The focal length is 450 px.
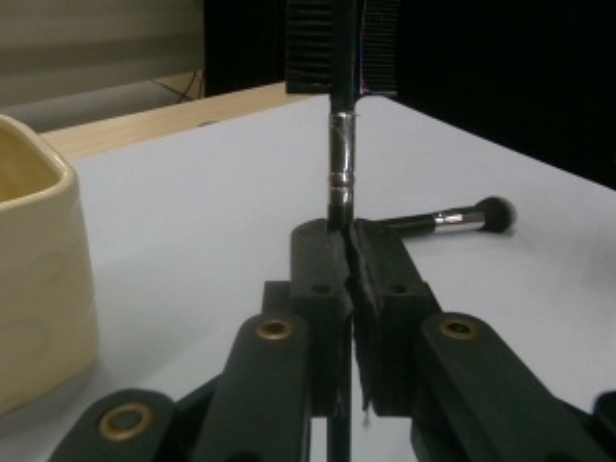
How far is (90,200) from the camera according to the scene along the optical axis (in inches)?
13.33

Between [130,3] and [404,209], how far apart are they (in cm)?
145.9

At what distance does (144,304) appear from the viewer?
26.7 centimetres

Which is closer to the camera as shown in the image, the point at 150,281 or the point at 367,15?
the point at 367,15

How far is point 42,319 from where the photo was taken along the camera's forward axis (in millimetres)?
183

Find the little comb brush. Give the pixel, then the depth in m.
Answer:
(340,42), 0.088 m

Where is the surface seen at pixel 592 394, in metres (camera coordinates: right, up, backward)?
(0.169, -0.097, -0.271)

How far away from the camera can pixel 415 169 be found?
1.555 ft

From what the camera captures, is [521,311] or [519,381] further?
[521,311]

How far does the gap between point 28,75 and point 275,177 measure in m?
1.294

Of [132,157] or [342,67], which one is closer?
[342,67]

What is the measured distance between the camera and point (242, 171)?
0.414 metres

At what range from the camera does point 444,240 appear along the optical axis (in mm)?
377

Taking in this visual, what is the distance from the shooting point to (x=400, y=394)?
0.254 feet

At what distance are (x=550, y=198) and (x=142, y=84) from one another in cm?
160.7

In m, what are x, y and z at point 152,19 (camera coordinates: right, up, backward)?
(-0.547, 0.745, -1.568)

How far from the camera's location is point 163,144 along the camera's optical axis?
0.429 metres

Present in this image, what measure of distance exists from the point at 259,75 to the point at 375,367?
1.556 m
